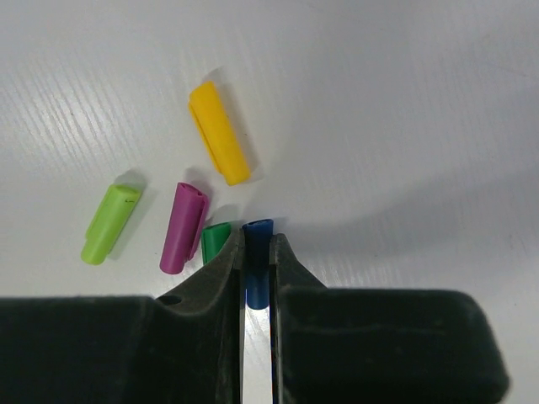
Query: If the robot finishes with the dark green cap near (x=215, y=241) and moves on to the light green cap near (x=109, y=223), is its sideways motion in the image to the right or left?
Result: left
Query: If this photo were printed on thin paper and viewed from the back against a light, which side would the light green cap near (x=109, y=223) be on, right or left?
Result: right
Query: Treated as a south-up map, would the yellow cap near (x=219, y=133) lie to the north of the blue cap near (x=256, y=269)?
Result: no
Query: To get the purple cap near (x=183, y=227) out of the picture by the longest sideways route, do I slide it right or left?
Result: right
